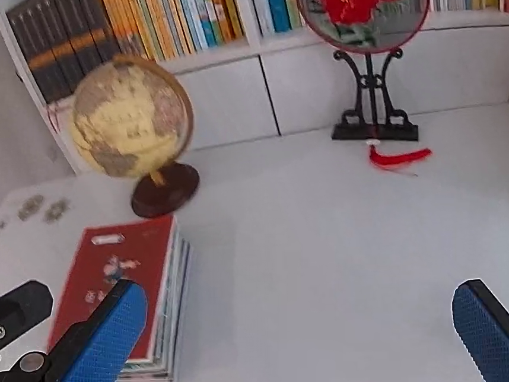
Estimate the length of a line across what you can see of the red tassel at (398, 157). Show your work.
Real size ≈ 9.0 cm
Edges: (369, 153), (421, 160)
Size in the image = √((421 − 369)² + (160 − 153)²) = 52 px
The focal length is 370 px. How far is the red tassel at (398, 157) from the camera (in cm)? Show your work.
Depth = focal length × real size ÷ size in the image = 370 × 9.0 ÷ 52 = 64.0 cm
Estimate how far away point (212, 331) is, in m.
0.434
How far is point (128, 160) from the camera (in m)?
0.502
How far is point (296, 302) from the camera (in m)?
0.447
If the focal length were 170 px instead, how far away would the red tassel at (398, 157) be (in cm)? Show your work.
Depth = focal length × real size ÷ size in the image = 170 × 9.0 ÷ 52 = 29.4 cm
